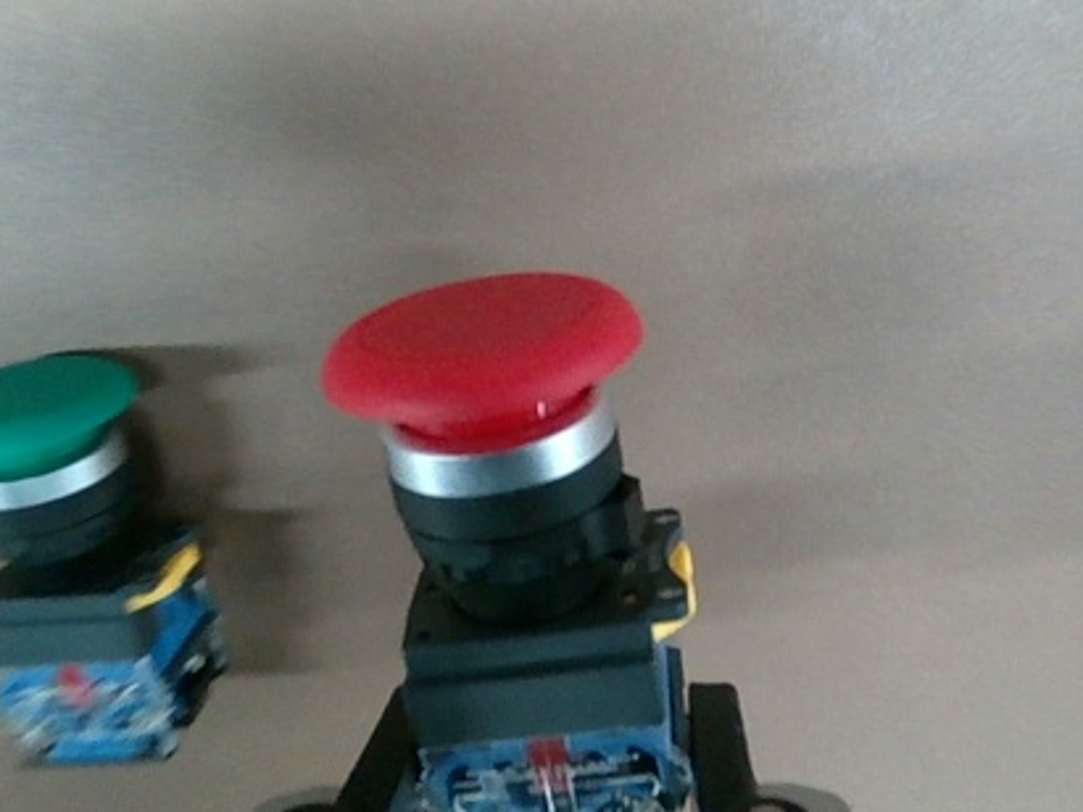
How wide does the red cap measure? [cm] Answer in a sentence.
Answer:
The real width of the red cap is roughly 3.8 centimeters.
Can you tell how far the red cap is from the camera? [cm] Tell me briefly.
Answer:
The red cap sits 11.9 centimeters from the camera.
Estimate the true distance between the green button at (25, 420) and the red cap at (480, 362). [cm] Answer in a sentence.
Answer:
The segment joining the green button at (25, 420) and the red cap at (480, 362) has a length of 11.3 centimeters.
